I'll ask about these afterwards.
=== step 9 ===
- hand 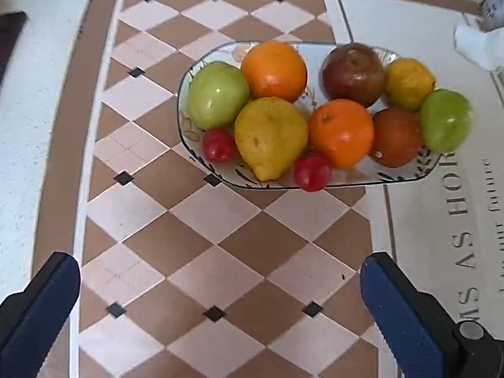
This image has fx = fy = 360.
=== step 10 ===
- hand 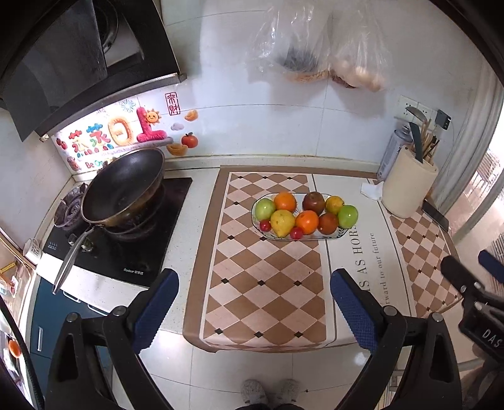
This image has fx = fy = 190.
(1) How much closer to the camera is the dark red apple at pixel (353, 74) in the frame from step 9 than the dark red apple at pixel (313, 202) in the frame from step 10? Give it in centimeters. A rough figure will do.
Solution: 19 cm
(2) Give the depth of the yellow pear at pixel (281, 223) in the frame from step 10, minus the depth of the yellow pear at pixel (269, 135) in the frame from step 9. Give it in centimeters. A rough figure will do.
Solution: 18 cm
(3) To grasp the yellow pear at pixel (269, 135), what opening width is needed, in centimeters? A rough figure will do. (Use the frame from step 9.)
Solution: 6 cm
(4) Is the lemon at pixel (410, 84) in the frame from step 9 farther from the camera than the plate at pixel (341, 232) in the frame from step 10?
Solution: No
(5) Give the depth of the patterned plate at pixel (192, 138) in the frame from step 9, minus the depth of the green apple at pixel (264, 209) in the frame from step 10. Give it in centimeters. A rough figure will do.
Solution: -17 cm
